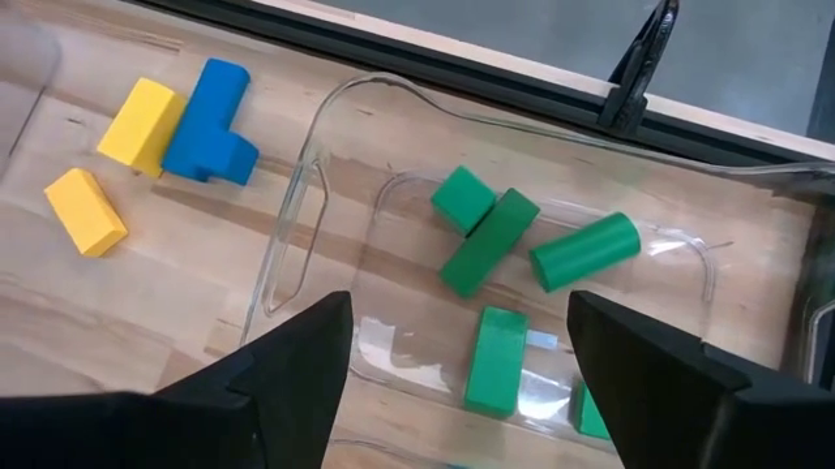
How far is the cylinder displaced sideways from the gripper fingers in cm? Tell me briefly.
Close to 8.4 cm to the right.

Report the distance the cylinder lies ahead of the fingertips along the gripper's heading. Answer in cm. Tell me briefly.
14.2 cm forward.

